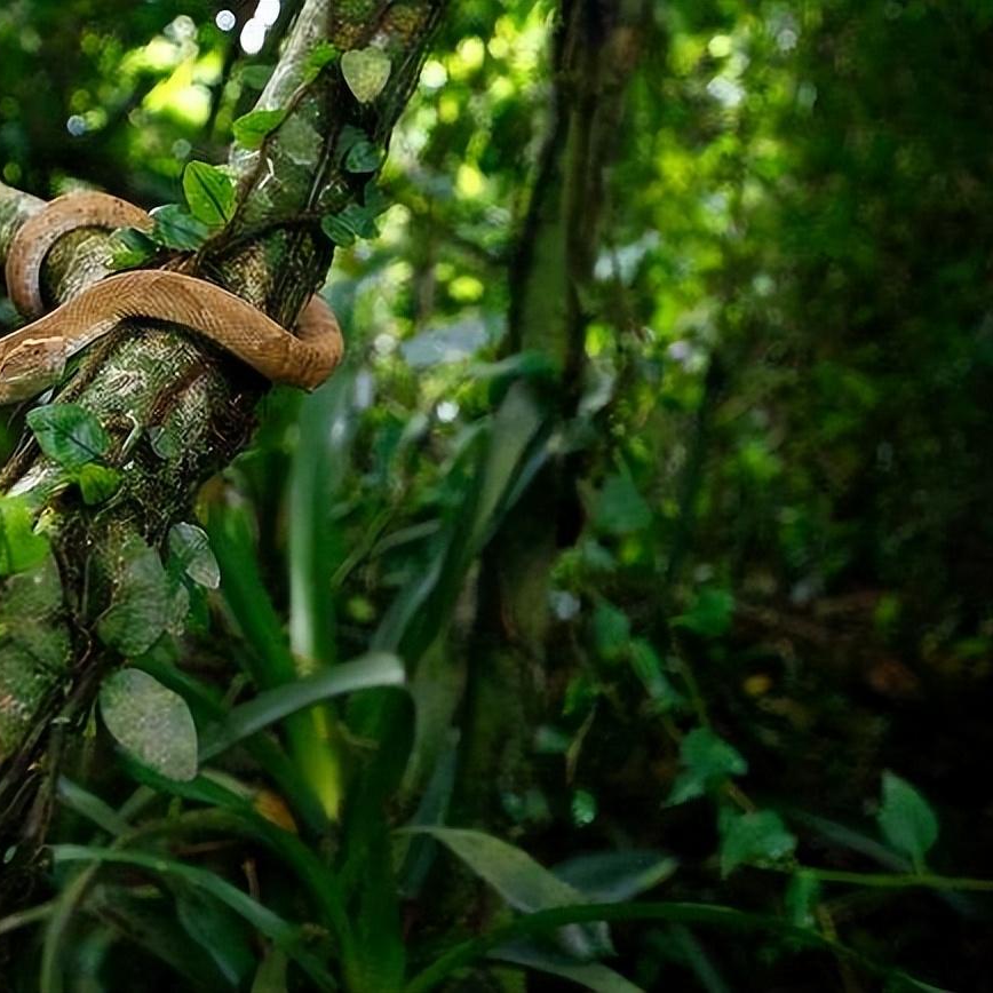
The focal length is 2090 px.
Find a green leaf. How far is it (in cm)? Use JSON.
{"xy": [518, 880], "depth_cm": 133.9}
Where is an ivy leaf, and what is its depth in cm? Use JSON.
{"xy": [149, 723], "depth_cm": 84.7}
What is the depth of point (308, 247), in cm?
106.2
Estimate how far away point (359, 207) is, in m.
1.08
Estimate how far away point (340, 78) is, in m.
1.08
